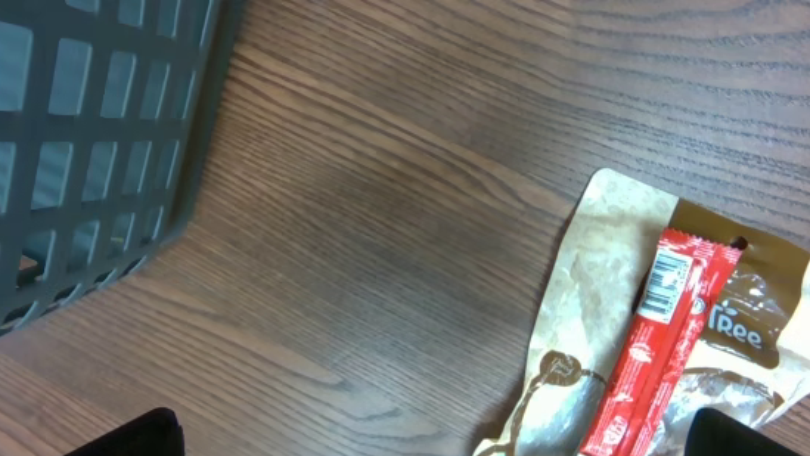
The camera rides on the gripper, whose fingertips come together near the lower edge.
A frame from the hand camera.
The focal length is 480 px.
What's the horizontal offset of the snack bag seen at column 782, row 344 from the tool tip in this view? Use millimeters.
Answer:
Right: 172 millimeters
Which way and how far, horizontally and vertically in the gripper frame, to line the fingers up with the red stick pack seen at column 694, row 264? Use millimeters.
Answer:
Right: 122 millimeters, down: 22 millimeters
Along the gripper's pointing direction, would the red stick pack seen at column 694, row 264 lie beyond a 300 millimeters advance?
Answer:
No
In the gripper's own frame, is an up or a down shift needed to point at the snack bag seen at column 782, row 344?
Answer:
Down
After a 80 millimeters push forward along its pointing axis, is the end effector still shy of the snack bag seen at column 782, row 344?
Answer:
Yes
